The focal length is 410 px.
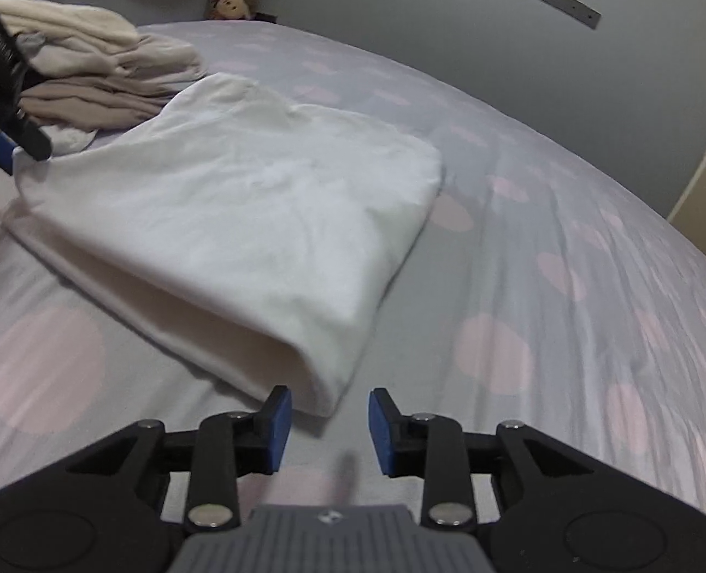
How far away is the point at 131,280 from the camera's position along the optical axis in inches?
7.49

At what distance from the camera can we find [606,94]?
4.494ft

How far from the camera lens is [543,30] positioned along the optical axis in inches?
52.93

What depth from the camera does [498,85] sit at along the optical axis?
1549 mm

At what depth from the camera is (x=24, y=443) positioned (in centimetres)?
11.8

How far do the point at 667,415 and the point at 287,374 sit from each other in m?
0.327

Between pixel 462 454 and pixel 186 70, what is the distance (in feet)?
1.774

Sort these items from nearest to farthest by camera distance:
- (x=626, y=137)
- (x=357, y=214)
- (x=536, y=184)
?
(x=357, y=214)
(x=536, y=184)
(x=626, y=137)

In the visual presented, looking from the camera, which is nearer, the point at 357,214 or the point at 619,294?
the point at 357,214

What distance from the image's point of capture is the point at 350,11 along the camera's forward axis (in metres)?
1.599

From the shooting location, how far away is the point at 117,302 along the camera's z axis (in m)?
0.181

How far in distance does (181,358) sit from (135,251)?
5.5 cm

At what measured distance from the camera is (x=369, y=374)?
20.1cm

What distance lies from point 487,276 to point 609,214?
491mm

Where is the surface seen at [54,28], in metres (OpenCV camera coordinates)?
(-0.318, -0.287, 0.287)

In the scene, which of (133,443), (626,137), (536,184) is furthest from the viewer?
(626,137)

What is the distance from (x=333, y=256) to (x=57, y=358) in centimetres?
15.0

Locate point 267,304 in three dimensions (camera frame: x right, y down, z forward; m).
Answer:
(-0.033, 0.007, 0.155)

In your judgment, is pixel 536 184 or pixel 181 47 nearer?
pixel 181 47

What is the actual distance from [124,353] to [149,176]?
4.73 inches

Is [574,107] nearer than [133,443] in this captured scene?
No

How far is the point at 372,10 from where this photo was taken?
1563 mm

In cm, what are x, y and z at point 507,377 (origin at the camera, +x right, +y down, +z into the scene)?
(9.5, 5.5, 23.4)
